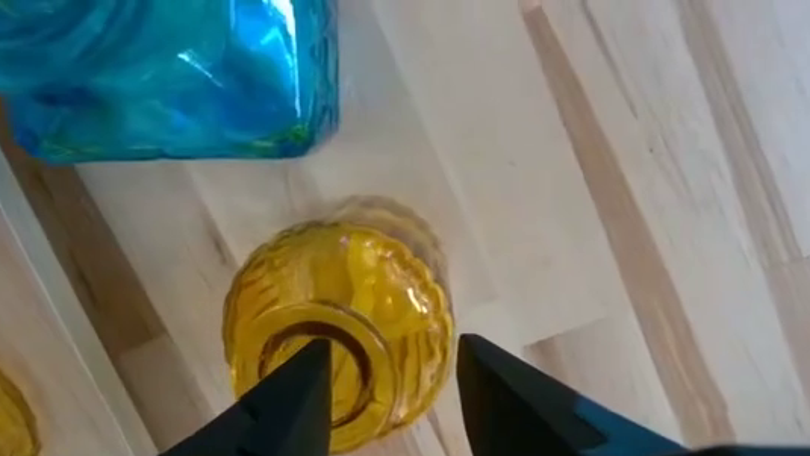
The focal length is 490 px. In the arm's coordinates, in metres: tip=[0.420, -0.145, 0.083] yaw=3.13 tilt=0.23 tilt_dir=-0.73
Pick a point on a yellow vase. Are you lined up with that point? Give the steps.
Yellow vase: pixel (342, 281)
Going straight down, the gripper lands at: (399, 351)
Gap right in the image ≈ -0.013 m
Gap up in the image ≈ 0.016 m
Image right, in the arm's axes = (cos(yaw), sin(yaw)) = (cos(3.13), sin(3.13)) = (-1.000, 0.012)
Image up, in the arm's axes = (-sin(yaw), cos(yaw)) = (-0.012, -1.000)
Move = gap right · image right + gap up · image up = -0.013 · (-1.000, 0.012) + 0.016 · (-0.012, -1.000) = (0.013, -0.016) m
Target = tip + move = (0.420, -0.145) + (0.013, -0.016) = (0.433, -0.161) m
Length of the move = √(0.013² + (-0.016)²) = 0.021 m
Lined up (within 0.02 m)? 0.021 ≥ 0.02, so no
